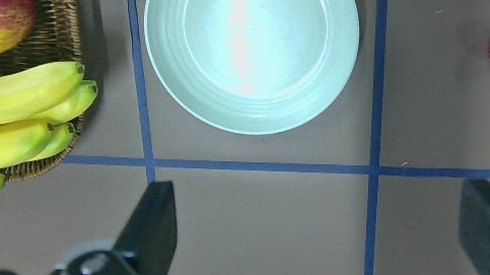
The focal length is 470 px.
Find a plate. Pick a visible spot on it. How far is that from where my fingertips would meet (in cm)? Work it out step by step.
Where the fingertips would meet: at (317, 188), depth ≈ 15.9 cm
Plate: at (251, 14), depth ≈ 44.4 cm
Forward = object depth - fingertip depth = 44.4 - 15.9 = 28.5 cm
Right of the fingertips ≈ -4.1 cm
Down from the fingertips ≈ -9.4 cm
Total distance = sqrt(forward^2 + right^2 + down^2) = sqrt(28.5^2 + (-4.1)^2 + (-9.4)^2) = 30.3 cm
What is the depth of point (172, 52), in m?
0.45
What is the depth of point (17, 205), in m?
0.55
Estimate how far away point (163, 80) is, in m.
0.45
